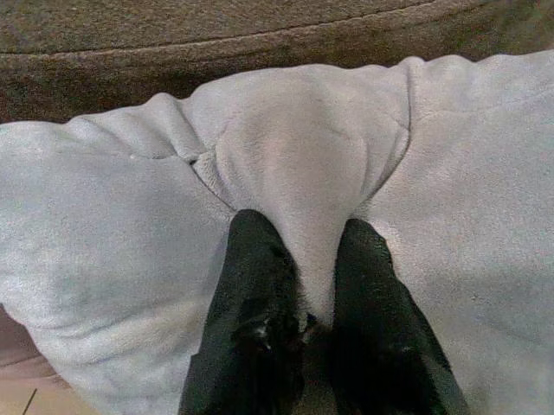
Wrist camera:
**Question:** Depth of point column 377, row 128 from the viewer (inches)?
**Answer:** About 4.1 inches

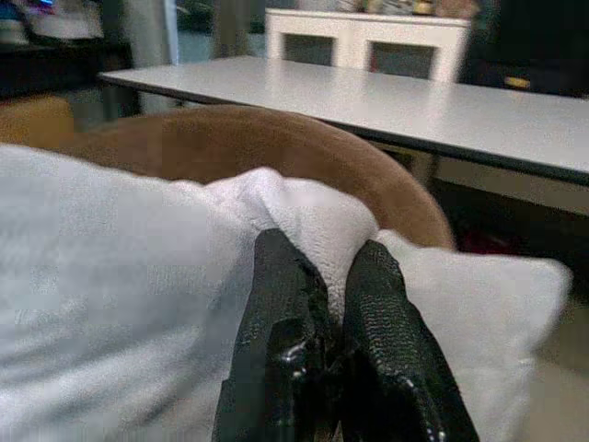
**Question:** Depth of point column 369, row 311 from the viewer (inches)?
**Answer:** About 2.5 inches

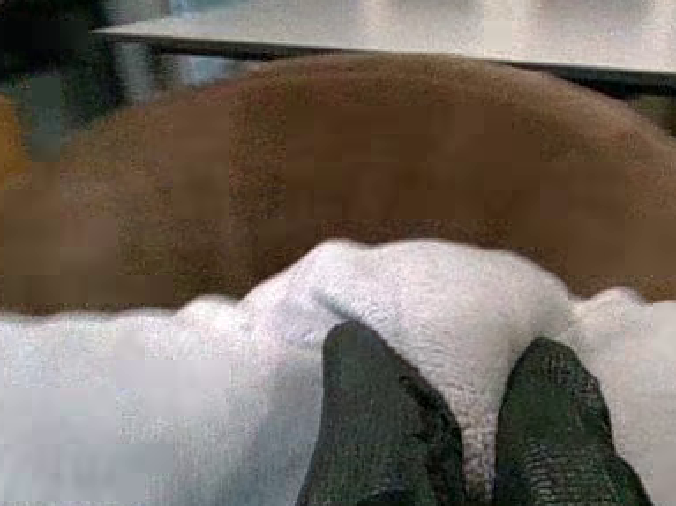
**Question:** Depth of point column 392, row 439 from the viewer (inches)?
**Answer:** About 2.6 inches

